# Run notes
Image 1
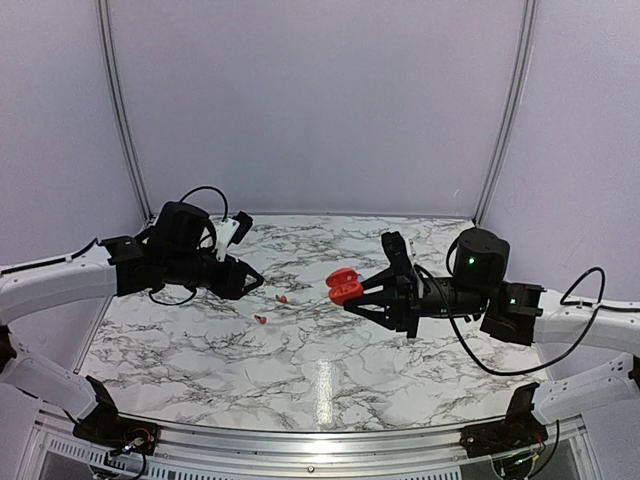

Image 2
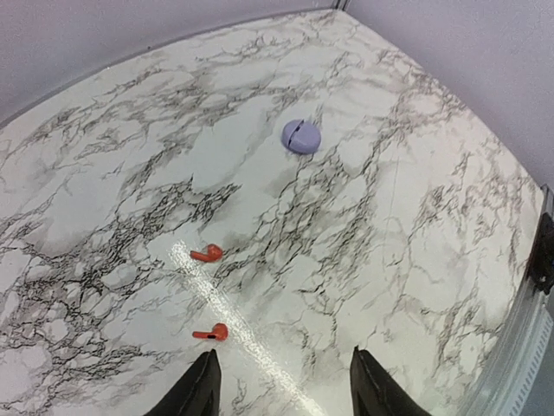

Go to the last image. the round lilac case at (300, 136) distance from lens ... 14.2 inches
